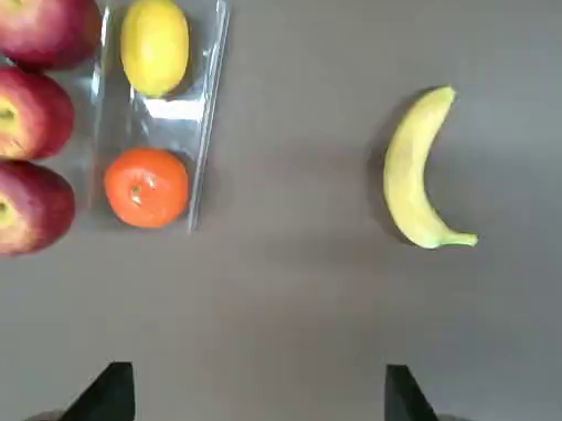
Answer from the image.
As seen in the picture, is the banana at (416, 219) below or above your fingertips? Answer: Above.
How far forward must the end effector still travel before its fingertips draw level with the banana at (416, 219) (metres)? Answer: Approximately 0.306 metres.
